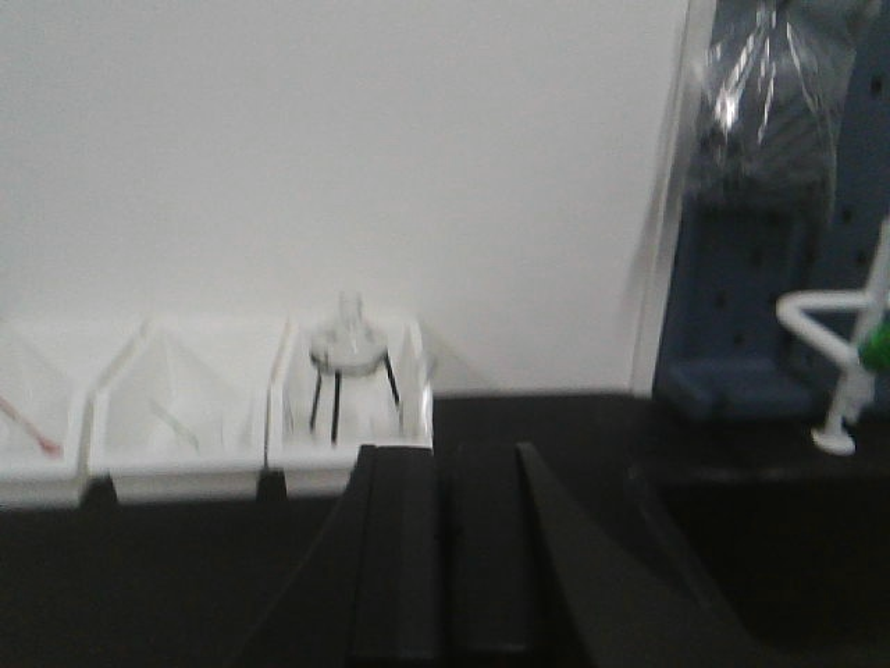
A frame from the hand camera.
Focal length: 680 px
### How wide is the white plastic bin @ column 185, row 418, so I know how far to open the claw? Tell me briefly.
About 15.3 cm.

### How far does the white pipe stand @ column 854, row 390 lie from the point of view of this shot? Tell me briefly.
Approximately 74.9 cm.

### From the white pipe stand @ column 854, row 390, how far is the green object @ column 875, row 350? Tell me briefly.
Approximately 25.7 cm.

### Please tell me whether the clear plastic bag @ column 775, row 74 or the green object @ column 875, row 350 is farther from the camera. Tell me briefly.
The clear plastic bag lies farther out.

